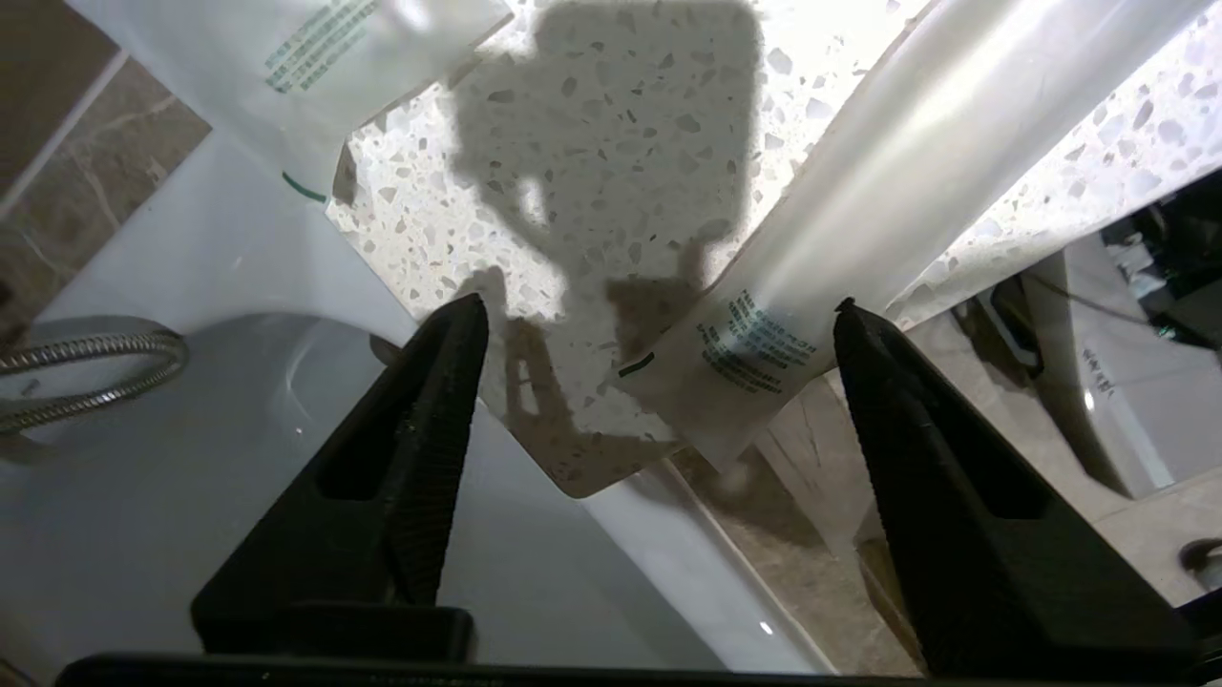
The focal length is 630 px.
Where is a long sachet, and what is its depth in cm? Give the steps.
Pixel: (858, 190)
Edge pixels: (835, 118), (955, 241)
Apparent size = √((955 − 835)² + (241 − 118)²) = 172 px
Actual size ≈ 3.5 cm
Depth = focal length × actual size ÷ apparent size = 630 × 3.5 ÷ 172 = 12.8 cm
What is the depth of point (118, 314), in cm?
41.8
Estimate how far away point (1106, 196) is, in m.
0.121
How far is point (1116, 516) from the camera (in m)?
0.915
